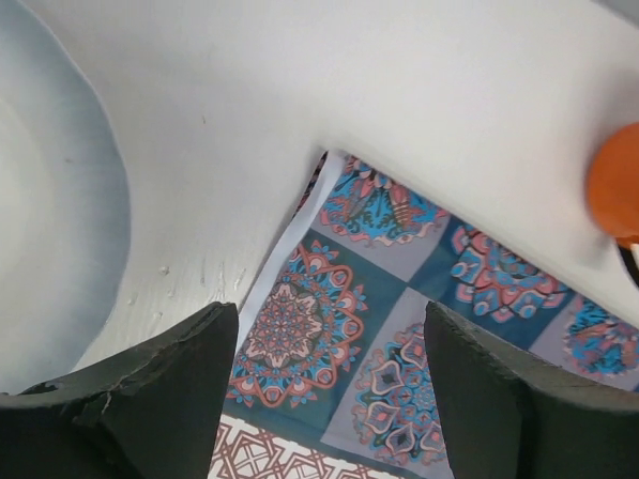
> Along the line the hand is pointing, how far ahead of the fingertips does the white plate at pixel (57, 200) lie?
5.6 centimetres
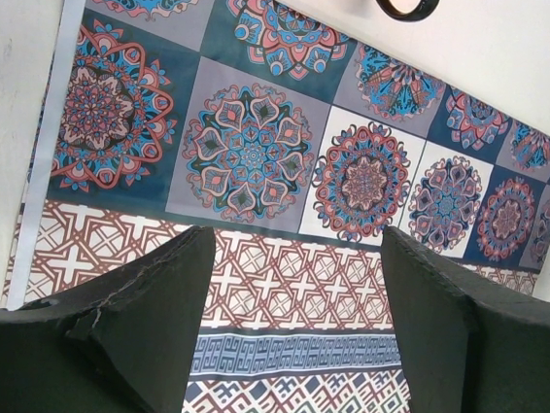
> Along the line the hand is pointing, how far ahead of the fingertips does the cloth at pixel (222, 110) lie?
14.5 centimetres
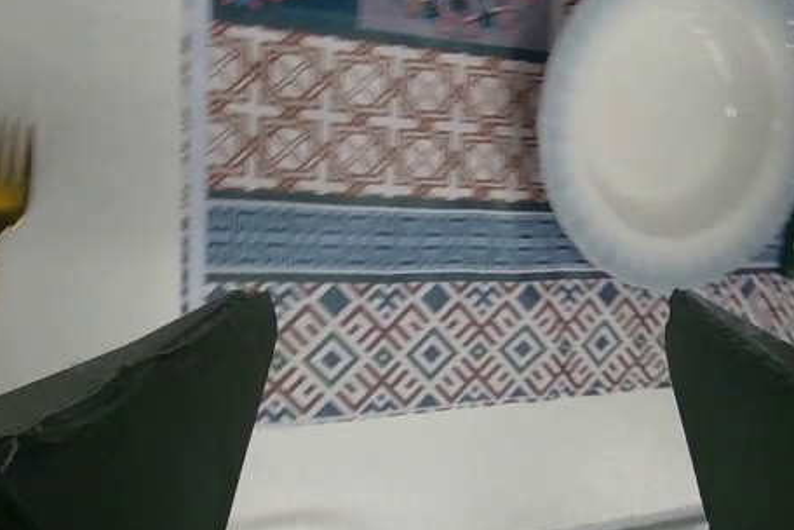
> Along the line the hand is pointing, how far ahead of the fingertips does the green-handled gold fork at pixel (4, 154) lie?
14.0 centimetres
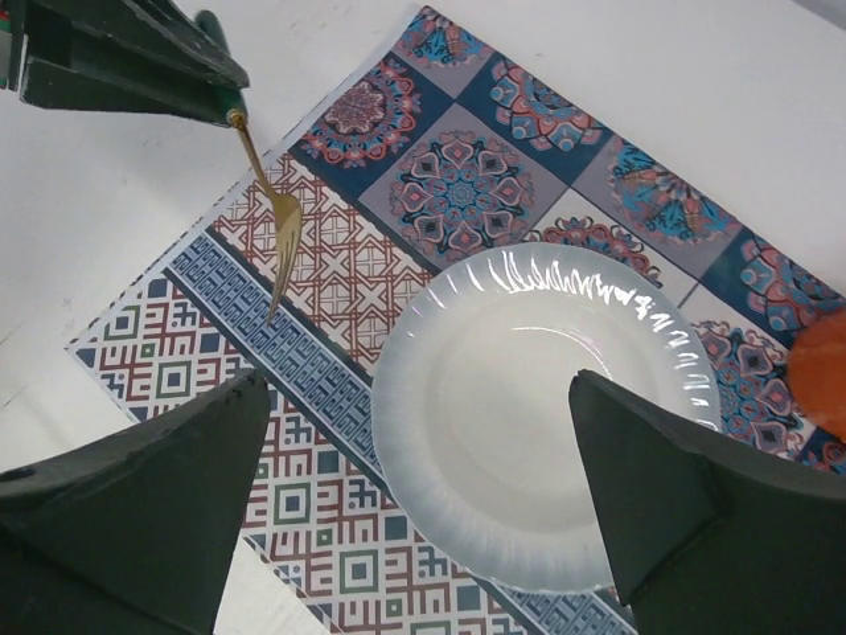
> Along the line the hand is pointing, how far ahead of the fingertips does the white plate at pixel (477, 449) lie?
6.7 centimetres
